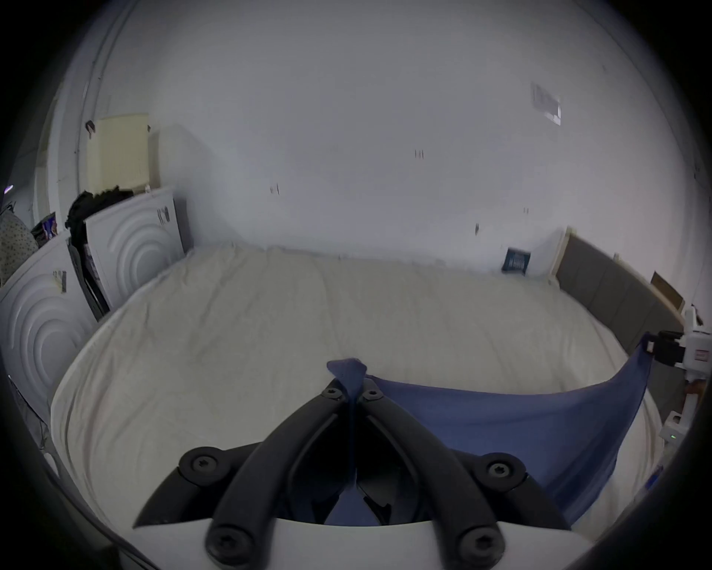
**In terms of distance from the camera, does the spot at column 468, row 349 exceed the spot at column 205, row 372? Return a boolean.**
True

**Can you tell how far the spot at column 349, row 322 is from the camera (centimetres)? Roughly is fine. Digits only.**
52

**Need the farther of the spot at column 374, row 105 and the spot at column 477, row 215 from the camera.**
spot at column 477, row 215

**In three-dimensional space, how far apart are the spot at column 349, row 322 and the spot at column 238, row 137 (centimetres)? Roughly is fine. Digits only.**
101

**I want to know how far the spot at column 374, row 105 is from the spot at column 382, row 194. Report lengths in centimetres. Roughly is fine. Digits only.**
40

